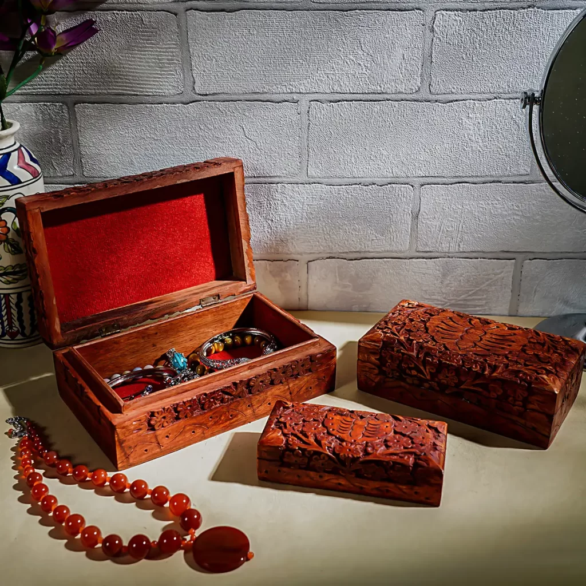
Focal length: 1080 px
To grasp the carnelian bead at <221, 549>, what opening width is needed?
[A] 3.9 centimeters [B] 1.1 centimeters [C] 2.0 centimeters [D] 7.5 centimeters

[A]

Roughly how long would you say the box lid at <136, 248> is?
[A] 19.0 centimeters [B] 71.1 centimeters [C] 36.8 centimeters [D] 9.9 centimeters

[A]

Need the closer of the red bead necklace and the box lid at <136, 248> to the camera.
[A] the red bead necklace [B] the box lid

[A]

